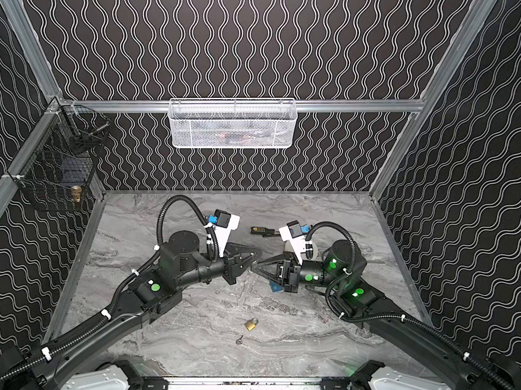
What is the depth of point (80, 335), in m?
0.439
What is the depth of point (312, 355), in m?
0.826
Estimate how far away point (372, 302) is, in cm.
56.6
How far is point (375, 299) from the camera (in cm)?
57.0
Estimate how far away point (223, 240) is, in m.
0.588
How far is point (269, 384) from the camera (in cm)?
78.8
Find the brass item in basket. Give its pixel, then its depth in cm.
(76, 190), 82.0 cm
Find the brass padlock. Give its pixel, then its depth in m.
(250, 324), 0.865 m
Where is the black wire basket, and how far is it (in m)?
(57, 168), 0.943 m
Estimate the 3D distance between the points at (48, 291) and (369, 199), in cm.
124.8
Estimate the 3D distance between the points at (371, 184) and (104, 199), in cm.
114.1
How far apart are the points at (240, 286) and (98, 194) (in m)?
0.734
